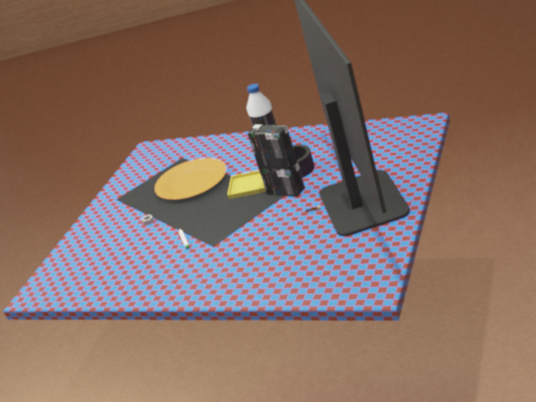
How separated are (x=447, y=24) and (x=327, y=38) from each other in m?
2.83

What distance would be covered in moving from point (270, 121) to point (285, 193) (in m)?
0.28

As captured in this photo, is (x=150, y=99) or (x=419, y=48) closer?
(x=419, y=48)

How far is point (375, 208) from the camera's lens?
1.85 m

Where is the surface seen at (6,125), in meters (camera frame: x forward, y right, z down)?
(4.741, -1.499, -0.434)

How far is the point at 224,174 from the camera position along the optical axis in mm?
2160

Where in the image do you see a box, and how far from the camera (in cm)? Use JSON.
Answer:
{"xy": [276, 160], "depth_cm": 195.8}

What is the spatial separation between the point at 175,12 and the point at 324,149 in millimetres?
3720

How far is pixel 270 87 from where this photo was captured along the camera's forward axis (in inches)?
164.19

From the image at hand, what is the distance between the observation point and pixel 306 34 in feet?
6.19

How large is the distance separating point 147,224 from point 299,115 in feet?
6.07

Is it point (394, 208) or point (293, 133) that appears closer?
point (394, 208)

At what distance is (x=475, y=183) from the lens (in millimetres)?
2958

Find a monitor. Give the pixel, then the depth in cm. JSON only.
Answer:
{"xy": [347, 139], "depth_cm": 176.7}

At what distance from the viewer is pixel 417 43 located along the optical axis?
13.557ft

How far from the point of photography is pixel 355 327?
97.92 inches

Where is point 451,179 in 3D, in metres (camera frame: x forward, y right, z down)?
(3.021, 0.671, -0.078)

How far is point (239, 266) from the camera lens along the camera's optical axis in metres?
1.82

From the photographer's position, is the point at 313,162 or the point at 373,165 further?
the point at 313,162
